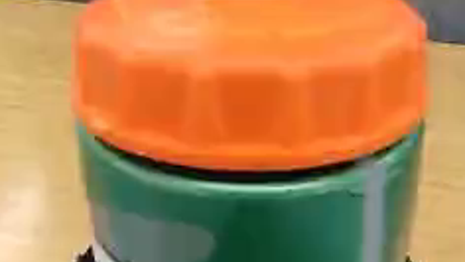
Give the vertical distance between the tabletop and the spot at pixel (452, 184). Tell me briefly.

It's 0 centimetres up.

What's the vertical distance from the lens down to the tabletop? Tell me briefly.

It's 30 centimetres up.

